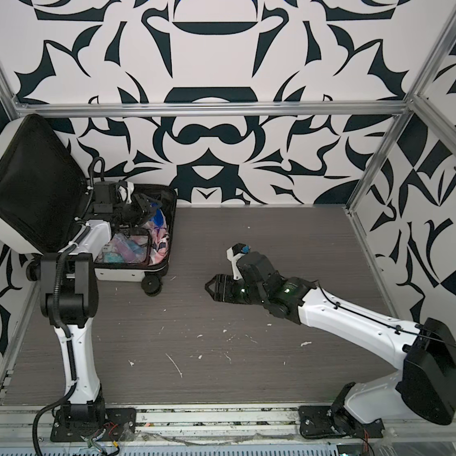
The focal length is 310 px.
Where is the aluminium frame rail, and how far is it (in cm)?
(384, 107), 96.6 cm
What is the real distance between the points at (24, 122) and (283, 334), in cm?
97.3
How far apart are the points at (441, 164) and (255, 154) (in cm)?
54.3
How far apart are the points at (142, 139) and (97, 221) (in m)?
0.434
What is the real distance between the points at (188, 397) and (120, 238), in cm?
52.2
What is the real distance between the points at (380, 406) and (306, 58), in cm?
86.7
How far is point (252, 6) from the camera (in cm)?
76.8
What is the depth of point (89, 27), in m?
0.803
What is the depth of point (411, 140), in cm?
100.0
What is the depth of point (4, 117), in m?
0.944
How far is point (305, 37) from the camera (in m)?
0.823
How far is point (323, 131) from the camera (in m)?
1.046
